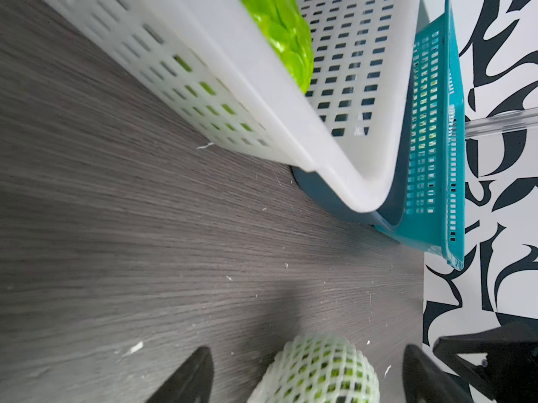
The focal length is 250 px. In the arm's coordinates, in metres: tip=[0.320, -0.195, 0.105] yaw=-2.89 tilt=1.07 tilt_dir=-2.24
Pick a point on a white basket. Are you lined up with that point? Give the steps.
White basket: pixel (257, 98)
Where the gripper would land, going straight down: (177, 320)
Error right in the picture ≈ -0.044 m (measured parallel to the ground, though from here the point appears right of the landing spot)
Error up in the picture ≈ 0.071 m
Picture right, in the arm's axes = (cos(yaw), sin(yaw)) = (cos(-2.89), sin(-2.89)) = (-0.969, -0.249)
Picture up, in the arm's axes = (-sin(yaw), cos(yaw)) = (0.249, -0.969)
Move = error right * picture right + error up * picture up = -0.044 * (-0.969, -0.249) + 0.071 * (0.249, -0.969) = (0.060, -0.058) m
New position = tip + move = (0.320, -0.195) + (0.060, -0.058) = (0.380, -0.253) m
Length of the move = sqrt(0.060^2 + (-0.058)^2) = 0.083 m
Lined up (within 0.02 m)? 0.083 >= 0.02, so no
